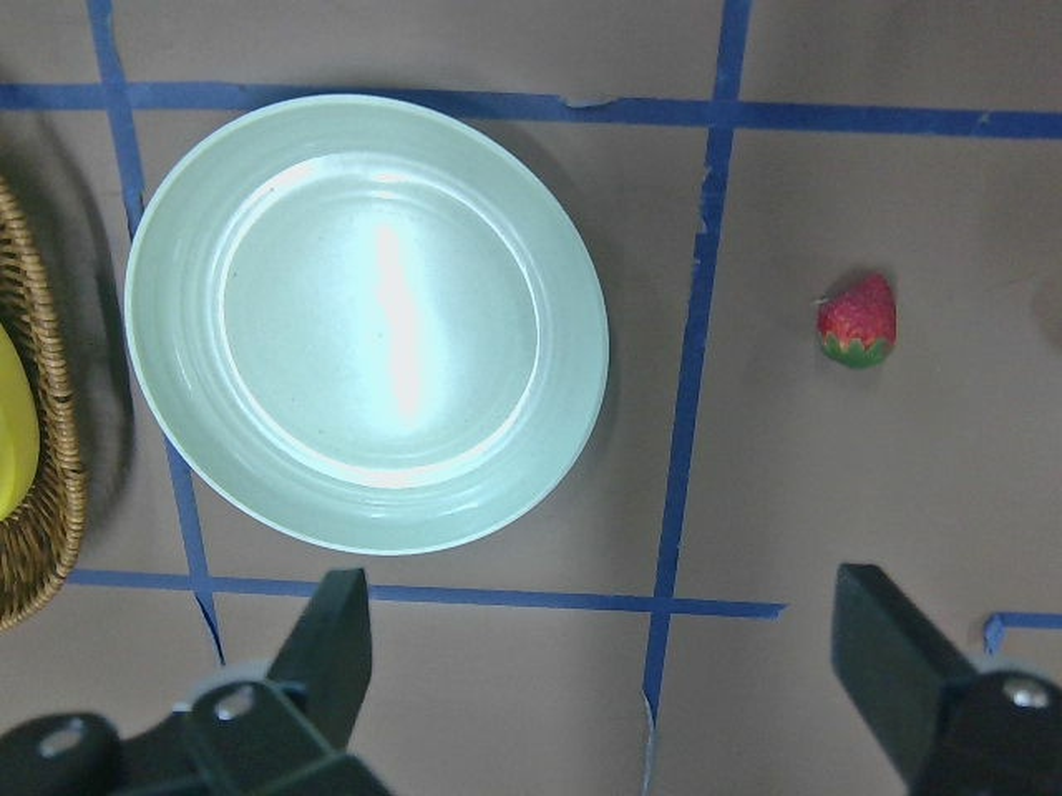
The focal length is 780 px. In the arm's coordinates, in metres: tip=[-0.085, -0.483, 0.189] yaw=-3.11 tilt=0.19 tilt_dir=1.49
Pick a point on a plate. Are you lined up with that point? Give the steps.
Plate: at (367, 327)
Spot straight below the gripper: (588, 331)
Gap right in the picture ≈ -0.095 m
Gap up in the picture ≈ -0.002 m
Picture right, in the arm's axes = (cos(yaw), sin(yaw)) = (cos(-3.11), sin(-3.11)) = (-1.000, -0.032)
Picture up, in the arm's axes = (-sin(yaw), cos(yaw)) = (0.032, -1.000)
Move = gap right · picture right + gap up · picture up = -0.095 · (-1.000, -0.032) + (-0.002) · (0.032, -1.000) = (0.095, 0.005) m
Target = tip + move = (-0.085, -0.483) + (0.095, 0.005) = (0.010, -0.478) m
Distance to move = √(0.095² + 0.005²) = 0.095 m
Lined up (within 0.02 m)? 0.095 ≥ 0.02, so no
